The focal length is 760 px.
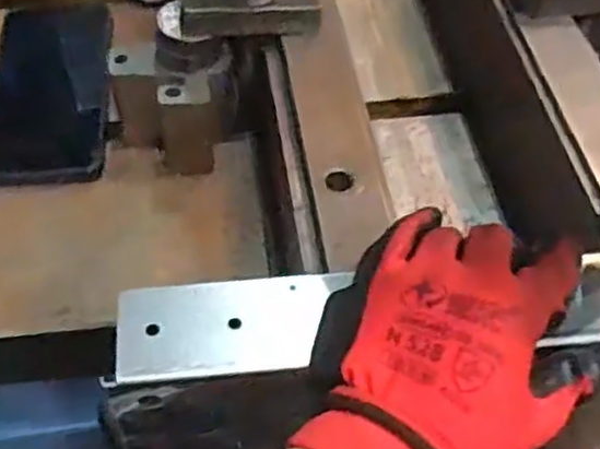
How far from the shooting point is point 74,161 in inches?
19.02

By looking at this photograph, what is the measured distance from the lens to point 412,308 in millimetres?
296

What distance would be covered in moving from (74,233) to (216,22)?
15.0 centimetres

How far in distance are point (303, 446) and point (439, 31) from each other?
0.390 metres

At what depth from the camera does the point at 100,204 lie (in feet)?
1.540

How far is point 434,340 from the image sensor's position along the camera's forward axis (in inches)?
11.14

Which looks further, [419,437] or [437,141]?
[437,141]

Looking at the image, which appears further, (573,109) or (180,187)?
(180,187)

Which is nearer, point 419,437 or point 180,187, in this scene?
point 419,437

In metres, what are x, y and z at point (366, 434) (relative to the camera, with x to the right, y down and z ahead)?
(0.024, 0.075, 0.271)

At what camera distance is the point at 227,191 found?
18.85 inches

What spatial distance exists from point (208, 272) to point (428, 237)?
0.511ft

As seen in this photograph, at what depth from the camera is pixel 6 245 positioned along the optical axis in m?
0.450

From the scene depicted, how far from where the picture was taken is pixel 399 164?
49.9 cm

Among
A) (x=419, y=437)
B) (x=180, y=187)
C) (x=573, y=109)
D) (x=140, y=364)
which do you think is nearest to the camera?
(x=419, y=437)

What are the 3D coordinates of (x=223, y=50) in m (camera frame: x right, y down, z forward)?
(-0.047, -0.106, 0.467)

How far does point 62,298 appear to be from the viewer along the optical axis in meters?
0.428

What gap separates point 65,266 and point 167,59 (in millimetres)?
136

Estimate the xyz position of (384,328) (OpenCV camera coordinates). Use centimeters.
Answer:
(3.2, 4.0, 29.5)

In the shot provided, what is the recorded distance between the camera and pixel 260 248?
456mm

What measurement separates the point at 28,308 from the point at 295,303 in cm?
17.1

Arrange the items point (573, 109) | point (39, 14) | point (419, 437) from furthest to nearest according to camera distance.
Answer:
point (39, 14)
point (573, 109)
point (419, 437)

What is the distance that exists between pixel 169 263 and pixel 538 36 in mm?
254
